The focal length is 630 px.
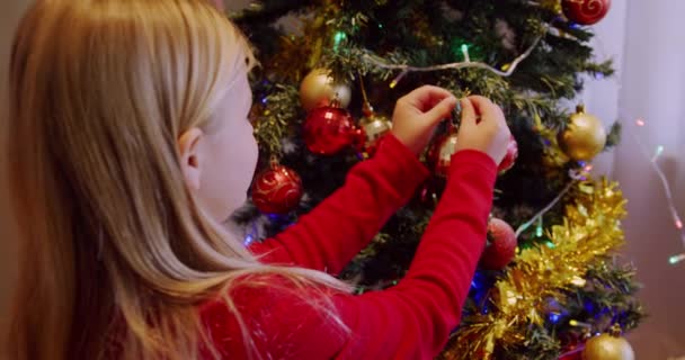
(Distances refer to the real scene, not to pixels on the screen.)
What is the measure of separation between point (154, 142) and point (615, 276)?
31.0 inches

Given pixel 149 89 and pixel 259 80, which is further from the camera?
pixel 259 80

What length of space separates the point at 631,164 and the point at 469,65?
61 centimetres

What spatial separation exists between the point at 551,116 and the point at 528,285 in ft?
0.85

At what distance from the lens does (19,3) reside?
3.81ft

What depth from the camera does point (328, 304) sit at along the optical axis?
0.55 meters

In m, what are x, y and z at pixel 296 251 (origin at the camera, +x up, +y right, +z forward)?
(-0.09, -0.06, 0.77)

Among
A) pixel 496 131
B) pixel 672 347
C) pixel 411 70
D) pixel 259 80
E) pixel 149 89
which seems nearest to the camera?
pixel 149 89

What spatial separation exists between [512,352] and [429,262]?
0.38m

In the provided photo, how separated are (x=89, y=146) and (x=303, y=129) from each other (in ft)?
1.23

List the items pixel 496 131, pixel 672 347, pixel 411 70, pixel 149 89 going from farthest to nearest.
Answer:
1. pixel 672 347
2. pixel 411 70
3. pixel 496 131
4. pixel 149 89

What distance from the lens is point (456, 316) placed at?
0.63 metres

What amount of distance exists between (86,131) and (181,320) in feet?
0.57

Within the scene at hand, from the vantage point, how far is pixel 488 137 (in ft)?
2.20

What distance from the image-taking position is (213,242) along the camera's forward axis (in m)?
0.57

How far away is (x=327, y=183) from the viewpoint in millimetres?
1087

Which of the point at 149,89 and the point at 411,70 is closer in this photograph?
the point at 149,89

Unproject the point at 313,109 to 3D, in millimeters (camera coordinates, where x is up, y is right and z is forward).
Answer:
(97, -40, 873)

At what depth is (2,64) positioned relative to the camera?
1.17 metres

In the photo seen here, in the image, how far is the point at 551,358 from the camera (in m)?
0.95

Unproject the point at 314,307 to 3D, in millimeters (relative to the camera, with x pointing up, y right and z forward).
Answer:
(-109, -23, 539)

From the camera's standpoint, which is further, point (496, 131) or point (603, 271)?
point (603, 271)

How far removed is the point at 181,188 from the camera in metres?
0.54
